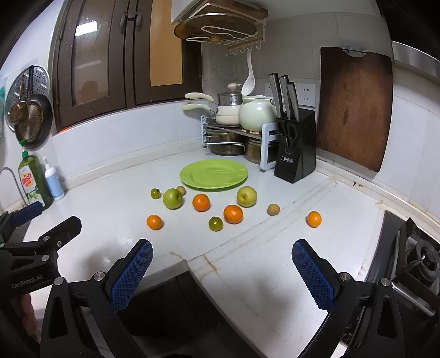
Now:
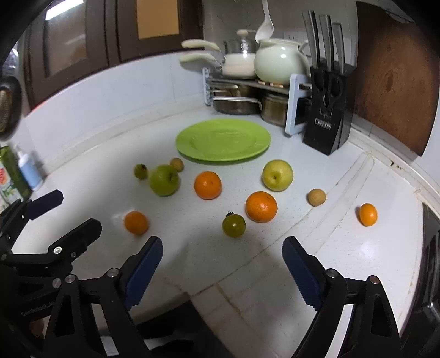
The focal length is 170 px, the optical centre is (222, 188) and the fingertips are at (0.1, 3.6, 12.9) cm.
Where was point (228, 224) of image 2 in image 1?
[211, 223]
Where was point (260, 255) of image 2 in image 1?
[231, 241]
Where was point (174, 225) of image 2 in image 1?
[178, 225]
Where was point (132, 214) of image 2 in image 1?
[152, 216]
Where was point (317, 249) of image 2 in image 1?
[269, 239]
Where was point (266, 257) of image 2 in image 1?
[234, 242]
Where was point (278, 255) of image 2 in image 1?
[242, 241]
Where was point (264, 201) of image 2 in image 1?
[233, 209]
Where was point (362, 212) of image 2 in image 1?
[309, 217]
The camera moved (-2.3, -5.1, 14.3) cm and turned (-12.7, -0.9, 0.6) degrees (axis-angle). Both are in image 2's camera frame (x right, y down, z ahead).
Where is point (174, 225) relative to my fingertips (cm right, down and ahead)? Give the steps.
Same point in image 1: (178, 225)
Lens distortion: small
Corrected for the turn = (178, 225) rotated by (12.7, 0.9, -0.6) degrees = (182, 187)
Disparity in y = 187 - 225 = -38 px
Pixels from centre = 187 - 188 = -1 px
Depth = (focal length * move down - pixels from centre * move ahead) / disparity = (170 * (-5.1) - (-1) * 14.3) / (-38) = (-867 - (-14.3)) / (-38) = -852.7 / (-38) = 22.4 cm
Right of the camera ≈ -6.7 cm
Down from the camera ≈ 5.1 cm
Offset = (right, down, depth) - fingertips = (-6.7, 5.1, 22.4) - (0.1, 3.6, 12.9) = (-6.8, 1.5, 9.5) cm
If I closed now, would that point be between the fingertips? no
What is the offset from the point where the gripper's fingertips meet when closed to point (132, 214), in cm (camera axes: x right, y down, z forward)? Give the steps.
Same point in image 1: (152, 216)
Lens distortion: noticeable, but triangulation still works here
Corrected for the turn = (152, 216) rotated by (12.7, 0.9, -0.6) degrees = (156, 179)
Disparity in y = 179 - 214 = -35 px
Pixels from centre = 179 - 188 = -9 px
Depth = (focal length * move down - pixels from centre * move ahead) / disparity = (170 * (-5.1) - (-9) * 14.3) / (-35) = (-867 - (-128.7)) / (-35) = -738.3 / (-35) = 21.1 cm
Right of the camera ≈ -12.6 cm
Down from the camera ≈ 3.5 cm
Offset = (right, down, depth) - fingertips = (-12.6, 3.5, 21.1) - (0.1, 3.6, 12.9) = (-12.7, -0.1, 8.2) cm
If I closed now, would that point be between the fingertips? no
